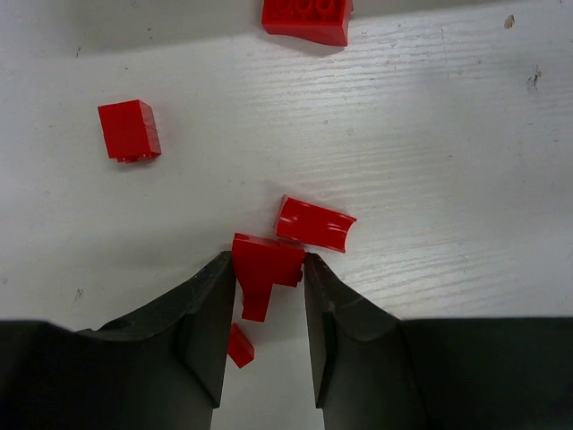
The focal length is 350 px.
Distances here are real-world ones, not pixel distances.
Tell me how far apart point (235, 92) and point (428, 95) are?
82 millimetres

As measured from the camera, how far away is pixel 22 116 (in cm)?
13.8

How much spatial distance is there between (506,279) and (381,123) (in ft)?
0.313

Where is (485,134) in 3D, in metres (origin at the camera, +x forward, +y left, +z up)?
(0.155, -0.088, 0.038)

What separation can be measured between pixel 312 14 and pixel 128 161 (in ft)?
0.294

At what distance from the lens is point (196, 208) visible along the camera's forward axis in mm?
148

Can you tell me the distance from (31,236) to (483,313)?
20.5cm

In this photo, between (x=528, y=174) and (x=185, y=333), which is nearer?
(x=185, y=333)

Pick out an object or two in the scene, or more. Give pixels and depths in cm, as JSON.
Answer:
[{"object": "angular bright red plastic brick", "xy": [265, 269], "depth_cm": 14.2}, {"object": "white table", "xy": [448, 134], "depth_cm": 15.3}]

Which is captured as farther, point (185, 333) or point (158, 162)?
point (158, 162)

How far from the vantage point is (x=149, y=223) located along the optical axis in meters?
0.148

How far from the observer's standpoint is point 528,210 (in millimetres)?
161

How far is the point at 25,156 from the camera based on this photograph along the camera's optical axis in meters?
0.140

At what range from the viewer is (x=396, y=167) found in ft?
0.503

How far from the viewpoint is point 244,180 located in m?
0.149

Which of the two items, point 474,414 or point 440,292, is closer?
point 474,414

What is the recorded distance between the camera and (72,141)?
0.461 ft

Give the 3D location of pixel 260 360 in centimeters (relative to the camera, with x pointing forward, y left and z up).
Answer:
(16.0, 1.3, -6.4)
